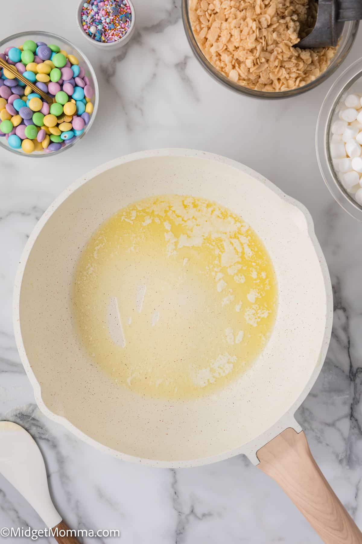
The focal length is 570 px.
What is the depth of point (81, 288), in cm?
52.9
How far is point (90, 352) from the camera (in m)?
0.53
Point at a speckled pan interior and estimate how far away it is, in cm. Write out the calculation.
Location: (155, 417)
Edges: (14, 321), (329, 308)
Span in pixels = √((329 − 14)² + (321 − 308)²) = 315 px
Actual span ≈ 28.0 cm
Depth = focal length × actual span / span in pixels = 570 × 28.0 / 315 = 50.7 cm
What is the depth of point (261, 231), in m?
0.52
